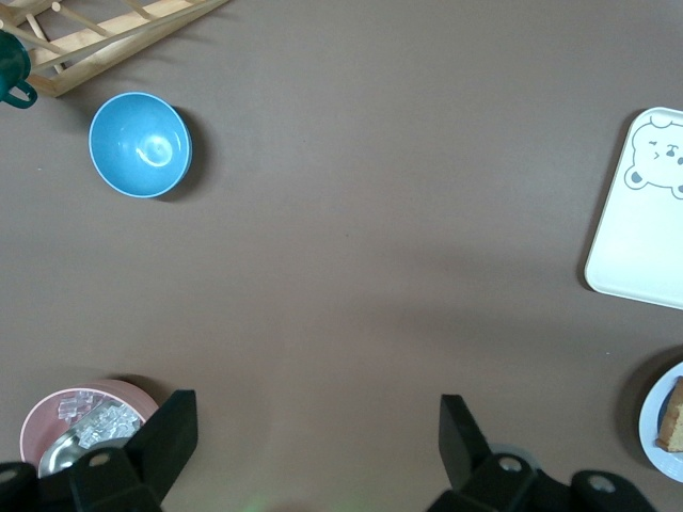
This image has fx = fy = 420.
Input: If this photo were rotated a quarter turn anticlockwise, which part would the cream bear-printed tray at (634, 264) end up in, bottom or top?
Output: Top.
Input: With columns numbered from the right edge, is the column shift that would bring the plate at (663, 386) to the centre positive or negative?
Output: Positive.
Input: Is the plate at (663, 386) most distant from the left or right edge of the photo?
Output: Left.
